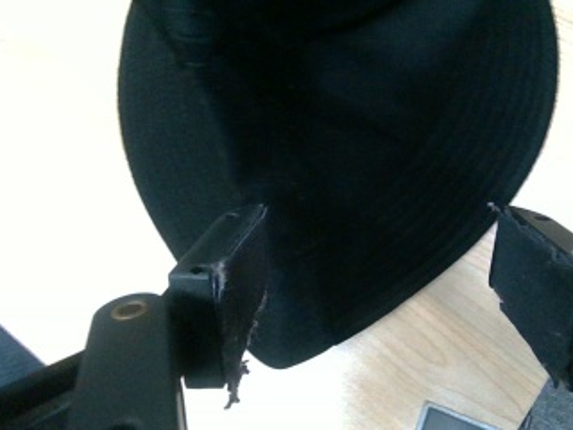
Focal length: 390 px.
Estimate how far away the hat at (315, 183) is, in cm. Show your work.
Physical size: about 21.1 cm
Opposite edges: (136, 183), (520, 183)
Size in the image = 520 - 136 = 384 px
Distance from the camera = focal length * physical size / size in the image = 390 * 21.1 / 384 = 21.4 cm
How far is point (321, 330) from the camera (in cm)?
19.3
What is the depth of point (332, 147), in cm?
20.0
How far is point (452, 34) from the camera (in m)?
0.194
